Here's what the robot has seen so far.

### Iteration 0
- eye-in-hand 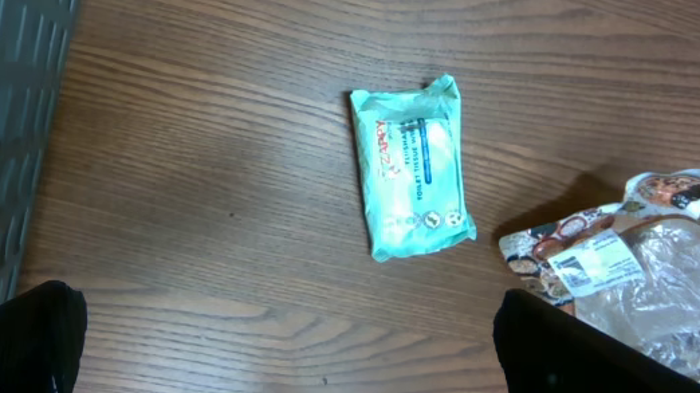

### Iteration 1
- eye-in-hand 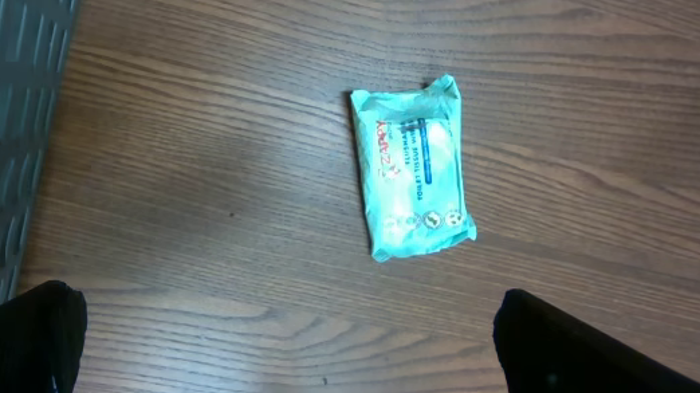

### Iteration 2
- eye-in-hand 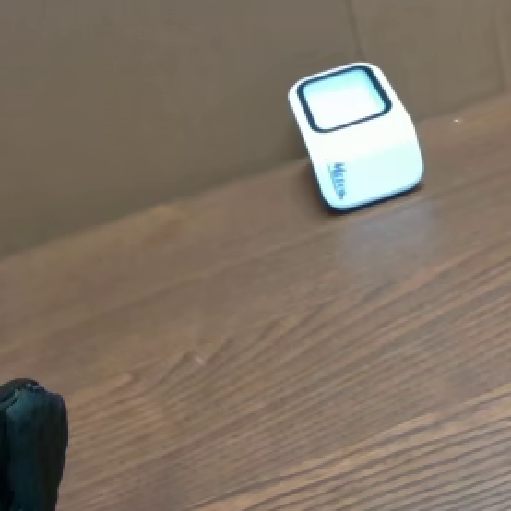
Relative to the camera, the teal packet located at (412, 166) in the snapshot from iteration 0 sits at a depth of 30.8 cm.
